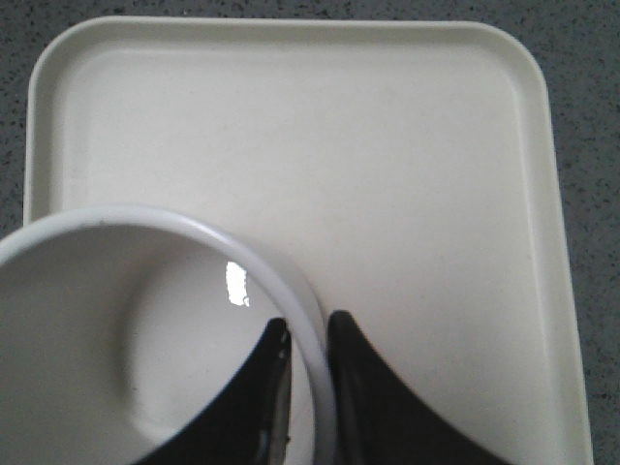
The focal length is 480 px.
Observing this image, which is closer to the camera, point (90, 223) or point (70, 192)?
point (90, 223)

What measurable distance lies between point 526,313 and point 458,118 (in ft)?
0.303

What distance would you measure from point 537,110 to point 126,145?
7.21 inches

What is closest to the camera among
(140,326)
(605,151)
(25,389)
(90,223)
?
(90,223)

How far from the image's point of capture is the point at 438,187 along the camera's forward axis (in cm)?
21.6

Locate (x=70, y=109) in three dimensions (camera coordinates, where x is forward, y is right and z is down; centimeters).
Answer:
(20.4, -10.0, -4.7)

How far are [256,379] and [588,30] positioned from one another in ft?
0.812

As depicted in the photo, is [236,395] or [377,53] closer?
[236,395]

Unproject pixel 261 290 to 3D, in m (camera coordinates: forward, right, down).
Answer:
(0.195, -0.019, 0.028)

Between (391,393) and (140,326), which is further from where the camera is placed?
(140,326)

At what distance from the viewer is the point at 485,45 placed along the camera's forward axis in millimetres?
222

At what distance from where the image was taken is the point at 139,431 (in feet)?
0.582

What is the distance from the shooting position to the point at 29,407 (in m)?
0.135

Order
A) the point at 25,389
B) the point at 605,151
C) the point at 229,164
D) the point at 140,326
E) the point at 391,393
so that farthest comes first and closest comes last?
1. the point at 605,151
2. the point at 229,164
3. the point at 140,326
4. the point at 25,389
5. the point at 391,393

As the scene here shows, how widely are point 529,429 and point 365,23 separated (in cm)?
18.8

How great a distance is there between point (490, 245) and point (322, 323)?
0.083m

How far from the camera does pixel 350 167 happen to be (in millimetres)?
214

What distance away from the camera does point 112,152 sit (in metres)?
0.204

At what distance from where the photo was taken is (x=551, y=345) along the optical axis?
207 mm

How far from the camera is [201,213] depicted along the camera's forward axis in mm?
204

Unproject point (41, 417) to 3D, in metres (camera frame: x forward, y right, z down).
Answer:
(0.138, -0.076, 0.056)

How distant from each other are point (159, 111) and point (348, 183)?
0.088m

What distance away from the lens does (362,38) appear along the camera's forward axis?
0.216 metres
